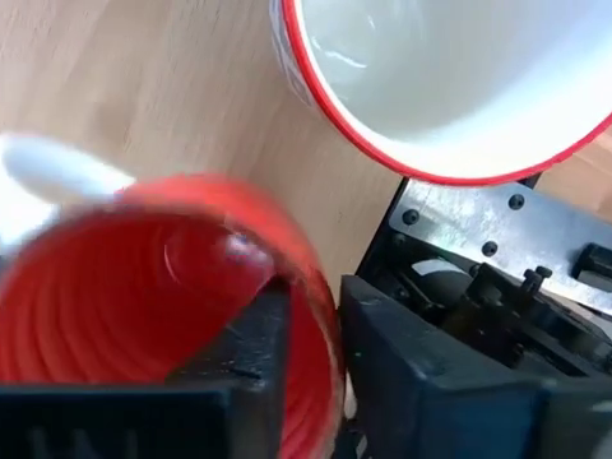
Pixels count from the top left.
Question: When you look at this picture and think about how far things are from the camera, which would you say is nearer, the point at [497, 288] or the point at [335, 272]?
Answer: The point at [497, 288]

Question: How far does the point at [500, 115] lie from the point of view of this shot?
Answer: 12.6 centimetres

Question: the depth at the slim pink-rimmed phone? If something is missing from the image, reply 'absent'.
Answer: absent

